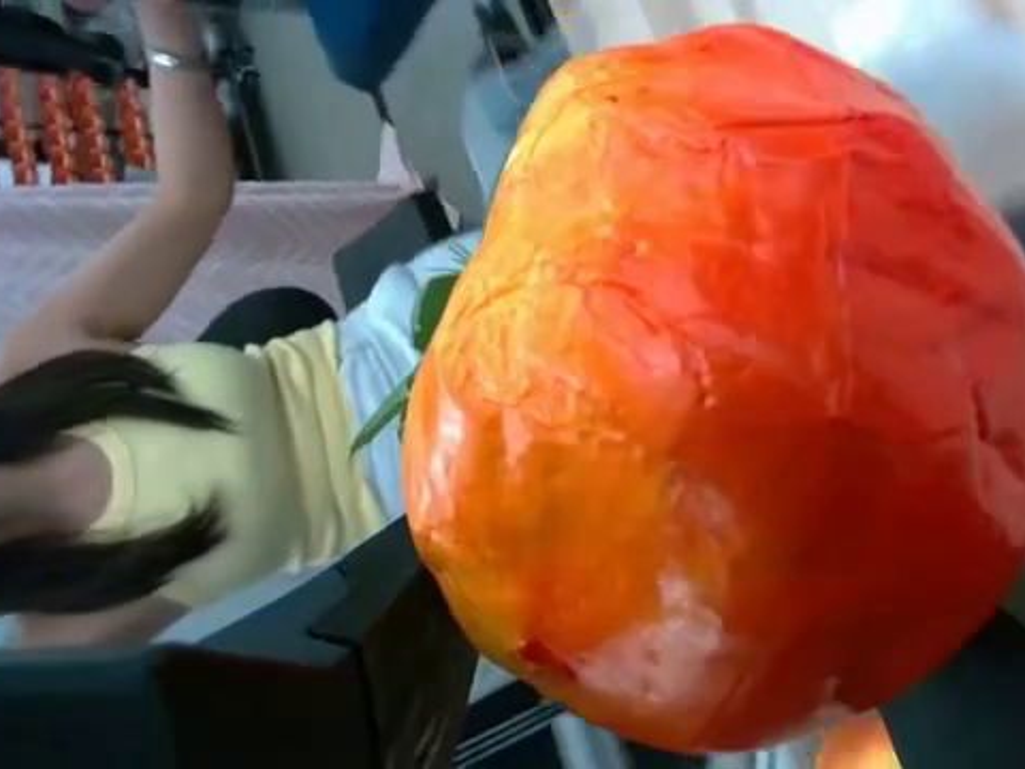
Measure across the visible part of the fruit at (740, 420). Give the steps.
True span ≈ 7.1 cm
Edge pixels: (609, 726), (885, 87)
Span in the image = √((885 − 609)² + (726 − 87)²) = 696 px
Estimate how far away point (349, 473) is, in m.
0.83
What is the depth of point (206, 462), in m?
0.72
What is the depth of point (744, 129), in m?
0.07
